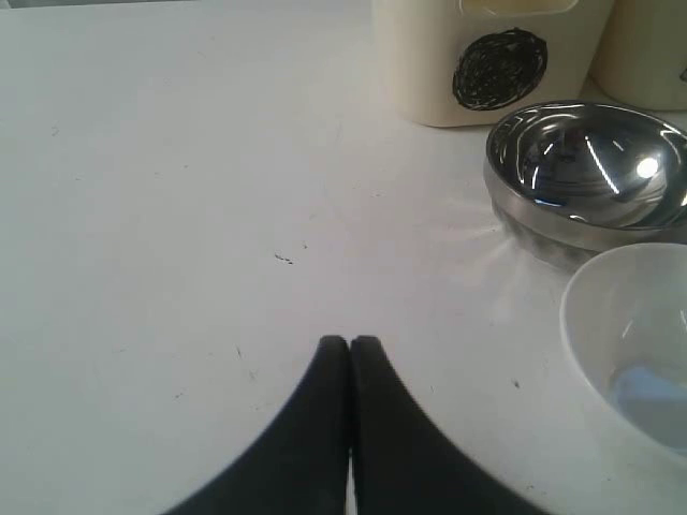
Which of these is closer to the viewer: the point at column 355, row 410 or the point at column 681, row 157?
Answer:
Going with the point at column 355, row 410.
Could you check if the point at column 37, row 133 is closer to the camera than 30in? Yes or no?
Answer:
yes
Looking at this photo, what's the depth of the point at column 318, row 113?
Answer:
Around 16.9in.
Distance of the point at column 318, row 113 relative to the point at column 334, row 136?
Answer:
About 1.5in.
Give me the range from the camera to the point at column 334, row 136.
Answer:
15.8in from the camera.
